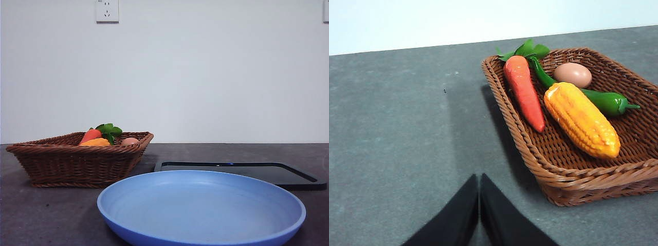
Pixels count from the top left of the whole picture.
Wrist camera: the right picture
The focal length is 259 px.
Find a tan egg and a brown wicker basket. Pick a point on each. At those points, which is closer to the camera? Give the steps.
Tan egg: at (573, 75), depth ≈ 40.4 cm
Brown wicker basket: at (521, 135), depth ≈ 24.8 cm
Compare the depths: 24.8 < 40.4
Closer: brown wicker basket
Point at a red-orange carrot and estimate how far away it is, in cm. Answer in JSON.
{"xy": [526, 90], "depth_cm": 36.2}
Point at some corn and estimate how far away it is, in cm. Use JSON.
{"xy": [582, 119], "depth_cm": 28.6}
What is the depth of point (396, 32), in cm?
67.3
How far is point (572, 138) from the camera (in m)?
0.29
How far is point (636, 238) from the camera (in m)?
0.22
